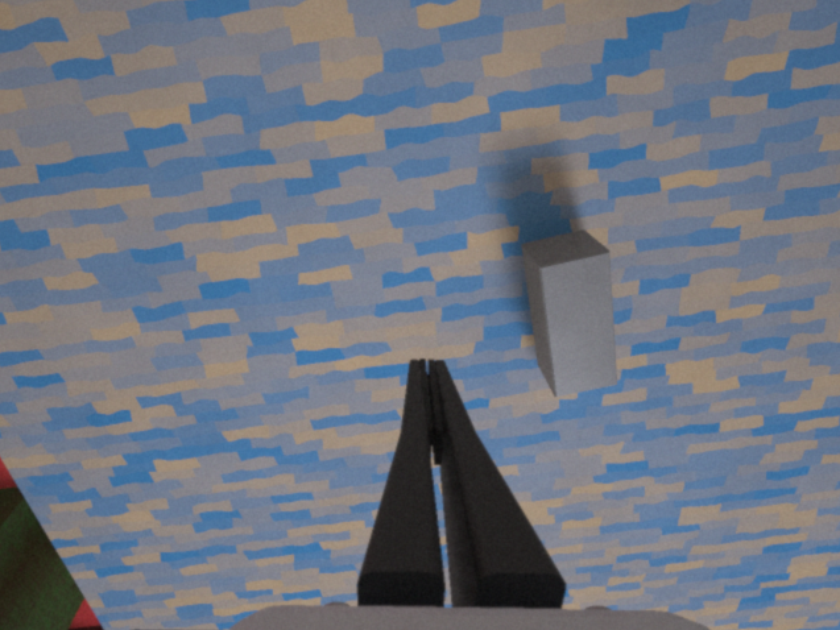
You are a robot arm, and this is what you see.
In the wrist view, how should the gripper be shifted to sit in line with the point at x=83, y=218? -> Left: 17.9 centimetres, up: 0.6 centimetres.
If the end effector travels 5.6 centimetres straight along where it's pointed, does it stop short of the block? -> Yes.
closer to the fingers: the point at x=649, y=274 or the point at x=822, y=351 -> The point at x=649, y=274.
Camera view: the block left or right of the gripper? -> Right.
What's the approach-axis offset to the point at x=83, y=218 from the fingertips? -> Approx. 13.6 centimetres.
